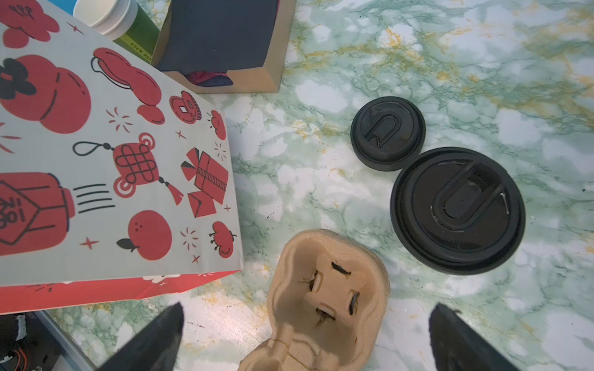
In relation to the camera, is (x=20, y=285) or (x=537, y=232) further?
(x=537, y=232)

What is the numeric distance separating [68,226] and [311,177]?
24.7cm

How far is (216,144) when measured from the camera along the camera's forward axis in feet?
1.027

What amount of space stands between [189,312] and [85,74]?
0.915 ft

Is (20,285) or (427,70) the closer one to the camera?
(20,285)

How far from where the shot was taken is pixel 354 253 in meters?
0.231

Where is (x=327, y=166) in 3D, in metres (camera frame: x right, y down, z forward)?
(0.041, -0.025, 0.339)

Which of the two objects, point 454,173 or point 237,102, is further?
point 237,102

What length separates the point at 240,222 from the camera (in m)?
0.352

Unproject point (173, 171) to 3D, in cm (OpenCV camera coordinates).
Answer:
(-11.7, -1.3, 24.1)

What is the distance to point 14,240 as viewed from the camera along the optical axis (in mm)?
136

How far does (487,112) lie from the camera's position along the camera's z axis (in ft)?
0.999

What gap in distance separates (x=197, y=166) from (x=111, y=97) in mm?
94

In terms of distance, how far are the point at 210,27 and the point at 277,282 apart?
36.9 centimetres

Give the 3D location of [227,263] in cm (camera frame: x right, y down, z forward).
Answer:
(-7.3, 7.7, 27.1)

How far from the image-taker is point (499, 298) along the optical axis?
26.0 cm

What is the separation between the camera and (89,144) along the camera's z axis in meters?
0.182

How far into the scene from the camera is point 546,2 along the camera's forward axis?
0.318 m

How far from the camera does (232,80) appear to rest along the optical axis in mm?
377

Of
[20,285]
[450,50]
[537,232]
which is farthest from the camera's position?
[450,50]

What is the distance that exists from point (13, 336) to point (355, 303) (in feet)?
1.667

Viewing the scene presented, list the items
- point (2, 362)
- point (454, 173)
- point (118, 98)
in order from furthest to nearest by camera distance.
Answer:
1. point (2, 362)
2. point (118, 98)
3. point (454, 173)

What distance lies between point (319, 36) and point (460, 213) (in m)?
0.334
